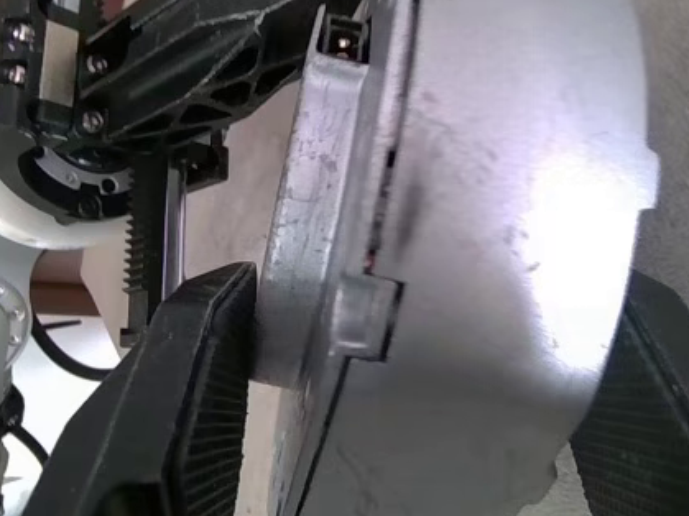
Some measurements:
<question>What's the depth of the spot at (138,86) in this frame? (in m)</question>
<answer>0.120 m.</answer>
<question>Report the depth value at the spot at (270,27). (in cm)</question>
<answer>Depth: 10.3 cm.</answer>
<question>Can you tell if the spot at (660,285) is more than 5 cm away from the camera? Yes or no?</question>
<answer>yes</answer>
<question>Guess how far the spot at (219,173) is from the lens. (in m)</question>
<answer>0.175 m or so.</answer>
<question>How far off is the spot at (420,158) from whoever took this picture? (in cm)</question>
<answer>Estimated at 6.8 cm.</answer>
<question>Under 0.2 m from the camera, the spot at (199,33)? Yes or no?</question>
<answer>yes</answer>
